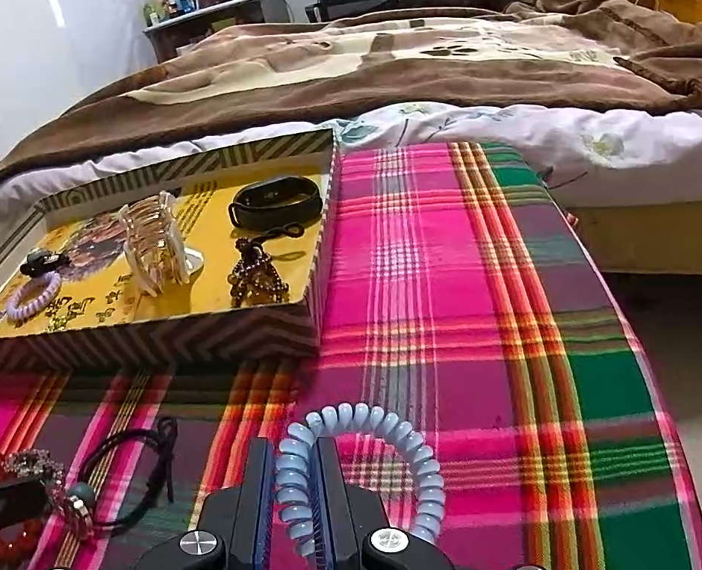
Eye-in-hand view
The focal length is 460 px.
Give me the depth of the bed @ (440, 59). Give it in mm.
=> Around 903 millimeters
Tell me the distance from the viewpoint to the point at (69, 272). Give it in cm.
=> Around 33 centimeters
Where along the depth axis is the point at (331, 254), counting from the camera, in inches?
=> Around 11 inches
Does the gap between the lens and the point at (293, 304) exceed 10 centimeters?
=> Yes
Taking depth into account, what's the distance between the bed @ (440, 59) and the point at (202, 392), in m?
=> Around 0.92 meters
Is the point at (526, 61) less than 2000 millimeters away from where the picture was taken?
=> Yes
